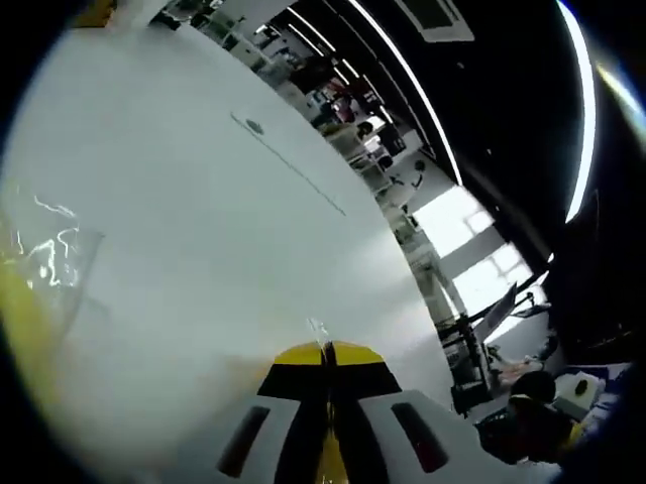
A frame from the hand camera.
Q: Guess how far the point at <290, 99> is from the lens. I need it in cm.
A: Roughly 225.1 cm from the viewpoint.
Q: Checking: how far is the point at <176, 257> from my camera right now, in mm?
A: About 104 mm from the camera.
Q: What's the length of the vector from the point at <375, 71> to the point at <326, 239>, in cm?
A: Estimated: 644.7 cm.
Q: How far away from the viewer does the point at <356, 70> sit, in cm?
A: I'd estimate 454.4 cm.
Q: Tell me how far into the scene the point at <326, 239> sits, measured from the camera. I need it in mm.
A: I'd say 294 mm.
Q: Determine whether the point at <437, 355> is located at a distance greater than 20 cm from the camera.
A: Yes
